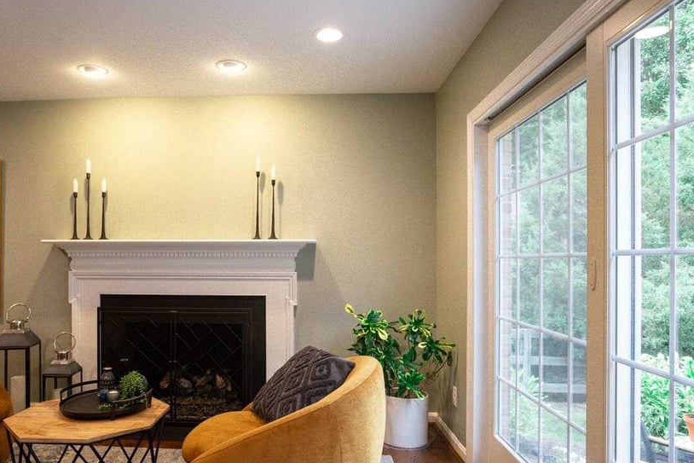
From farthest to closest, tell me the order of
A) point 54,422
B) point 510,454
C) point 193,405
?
point 193,405, point 510,454, point 54,422

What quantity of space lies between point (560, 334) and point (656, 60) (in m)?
1.01

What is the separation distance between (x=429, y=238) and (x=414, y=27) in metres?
1.46

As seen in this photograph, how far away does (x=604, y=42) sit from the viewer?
5.41ft

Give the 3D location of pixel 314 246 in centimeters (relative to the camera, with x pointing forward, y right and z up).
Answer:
(352, -25, -12)

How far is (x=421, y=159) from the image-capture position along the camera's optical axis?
363 cm

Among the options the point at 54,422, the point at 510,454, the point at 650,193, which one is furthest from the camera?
the point at 510,454

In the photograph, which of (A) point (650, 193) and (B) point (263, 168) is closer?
(A) point (650, 193)

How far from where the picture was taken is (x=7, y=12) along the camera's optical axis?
7.41ft

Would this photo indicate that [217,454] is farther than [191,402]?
No

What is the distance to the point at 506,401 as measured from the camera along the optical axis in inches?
99.7

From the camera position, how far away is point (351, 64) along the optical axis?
308cm

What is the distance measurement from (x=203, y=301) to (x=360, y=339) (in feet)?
3.79

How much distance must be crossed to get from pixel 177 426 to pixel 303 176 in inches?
78.9

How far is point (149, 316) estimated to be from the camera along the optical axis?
332 cm

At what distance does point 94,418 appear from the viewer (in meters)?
1.97

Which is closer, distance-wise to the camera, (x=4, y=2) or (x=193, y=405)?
(x=4, y=2)

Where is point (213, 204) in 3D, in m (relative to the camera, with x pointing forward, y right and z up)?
(3.50, -0.99, 0.19)

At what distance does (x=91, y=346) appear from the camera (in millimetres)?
3260

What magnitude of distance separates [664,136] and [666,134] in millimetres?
10

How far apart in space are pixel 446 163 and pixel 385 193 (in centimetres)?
47

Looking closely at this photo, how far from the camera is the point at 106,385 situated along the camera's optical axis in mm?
2133

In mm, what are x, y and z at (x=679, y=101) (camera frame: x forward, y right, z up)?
(1375, 830, 322)
